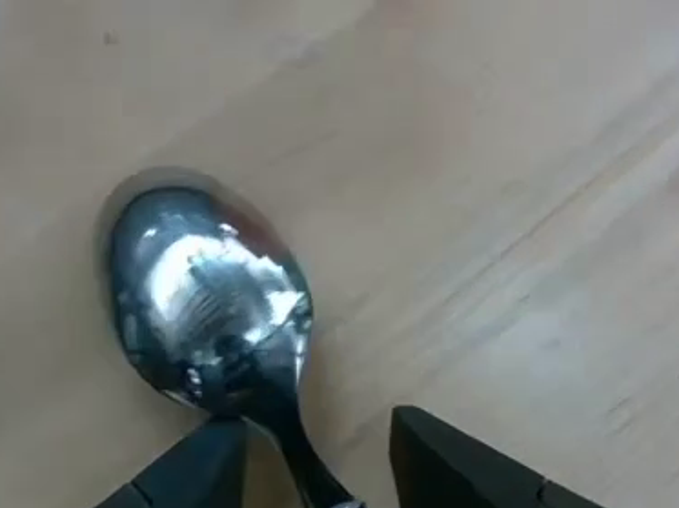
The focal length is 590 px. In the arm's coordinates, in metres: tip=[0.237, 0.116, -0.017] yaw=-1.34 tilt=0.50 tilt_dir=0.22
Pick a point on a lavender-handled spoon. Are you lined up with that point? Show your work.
Lavender-handled spoon: pixel (233, 346)
Going straight down, the gripper lands at: (326, 436)
Gap right in the picture ≈ -0.016 m
Gap up in the picture ≈ 0.014 m
Picture right, in the arm's axes = (cos(yaw), sin(yaw)) = (cos(-1.34), sin(-1.34)) = (0.229, -0.973)
Picture up, in the arm's axes = (-sin(yaw), cos(yaw)) = (0.973, 0.229)
Move = gap right × picture right + gap up × picture up = -0.016 × (0.229, -0.973) + 0.014 × (0.973, 0.229) = (0.010, 0.019) m
New position = tip + move = (0.237, 0.116) + (0.010, 0.019) = (0.247, 0.135) m
Distance to move = √(0.010² + 0.019²) = 0.021 m
Lined up (within 0.02 m)? 0.021 ≥ 0.02, so no
